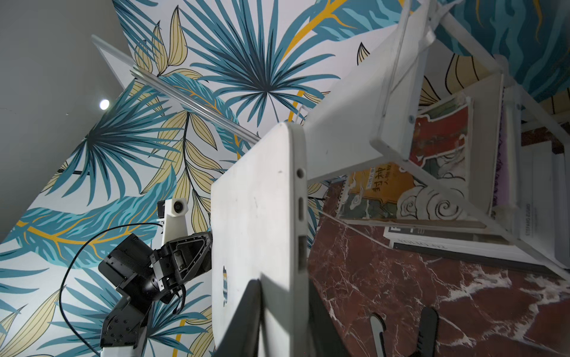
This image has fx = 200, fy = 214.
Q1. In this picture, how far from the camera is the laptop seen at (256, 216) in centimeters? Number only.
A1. 10.9

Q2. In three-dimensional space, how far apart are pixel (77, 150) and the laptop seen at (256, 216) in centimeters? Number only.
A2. 88.8

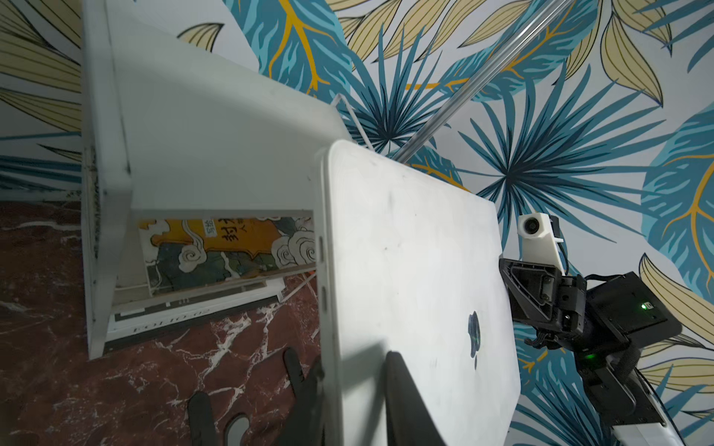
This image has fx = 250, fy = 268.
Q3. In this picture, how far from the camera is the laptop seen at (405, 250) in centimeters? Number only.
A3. 11.4

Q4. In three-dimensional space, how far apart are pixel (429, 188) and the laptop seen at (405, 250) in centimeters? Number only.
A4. 5.0

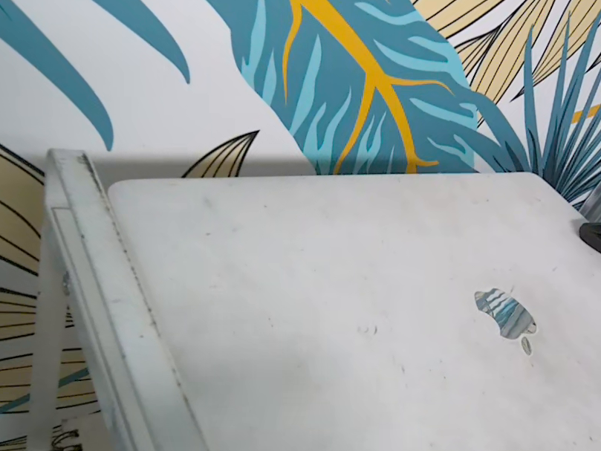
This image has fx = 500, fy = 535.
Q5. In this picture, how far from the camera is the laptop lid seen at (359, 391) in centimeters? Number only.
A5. 17.8

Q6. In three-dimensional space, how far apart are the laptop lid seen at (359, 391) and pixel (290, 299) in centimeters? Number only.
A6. 4.6

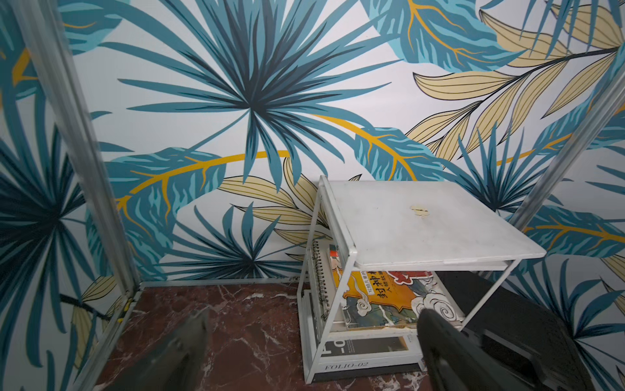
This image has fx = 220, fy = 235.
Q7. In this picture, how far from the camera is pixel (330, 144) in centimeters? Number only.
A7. 52.3

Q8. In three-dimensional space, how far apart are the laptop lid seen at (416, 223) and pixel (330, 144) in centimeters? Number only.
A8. 25.7

